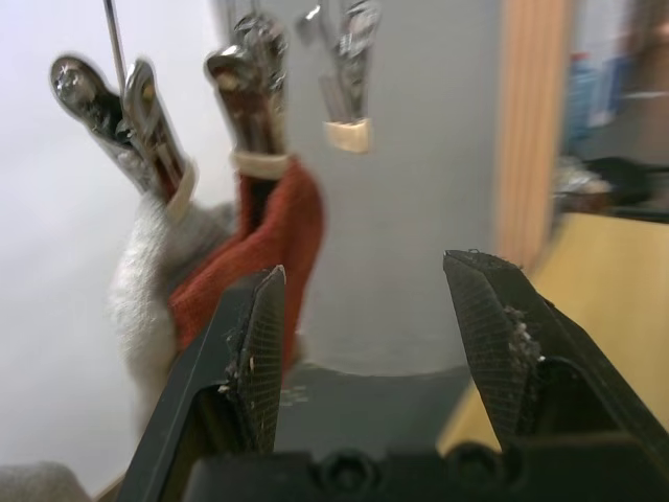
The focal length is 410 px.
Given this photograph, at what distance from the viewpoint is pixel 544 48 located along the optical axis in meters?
0.318

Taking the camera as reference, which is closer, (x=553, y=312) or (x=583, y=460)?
(x=583, y=460)

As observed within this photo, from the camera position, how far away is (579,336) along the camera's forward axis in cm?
6.6

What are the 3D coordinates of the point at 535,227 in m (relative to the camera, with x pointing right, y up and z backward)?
(0.183, 0.022, -0.385)

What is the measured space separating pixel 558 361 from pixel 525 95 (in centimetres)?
33.7

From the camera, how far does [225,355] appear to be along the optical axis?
0.066 meters

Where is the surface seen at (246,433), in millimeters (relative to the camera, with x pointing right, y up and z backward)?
(-15, -30, -67)

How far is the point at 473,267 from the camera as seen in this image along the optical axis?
8.6 centimetres

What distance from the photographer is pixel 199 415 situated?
0.061 meters

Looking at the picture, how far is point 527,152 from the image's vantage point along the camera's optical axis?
0.359 meters

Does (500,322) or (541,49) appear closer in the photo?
(500,322)

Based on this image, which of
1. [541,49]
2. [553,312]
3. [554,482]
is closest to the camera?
[554,482]

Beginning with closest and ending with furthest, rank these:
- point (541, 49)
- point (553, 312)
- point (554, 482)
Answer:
point (554, 482), point (553, 312), point (541, 49)

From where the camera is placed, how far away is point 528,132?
35.2 centimetres

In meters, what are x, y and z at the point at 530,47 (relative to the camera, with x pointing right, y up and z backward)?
(0.151, 0.161, -0.324)

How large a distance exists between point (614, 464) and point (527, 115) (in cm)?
35.2

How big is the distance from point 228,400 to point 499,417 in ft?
0.159

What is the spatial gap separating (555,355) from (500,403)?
0.67 inches

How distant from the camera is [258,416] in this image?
0.071 m

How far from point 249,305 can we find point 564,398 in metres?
0.055

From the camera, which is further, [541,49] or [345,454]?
[541,49]

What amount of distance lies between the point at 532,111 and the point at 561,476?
1.164 feet

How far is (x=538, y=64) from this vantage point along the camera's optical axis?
1.069ft
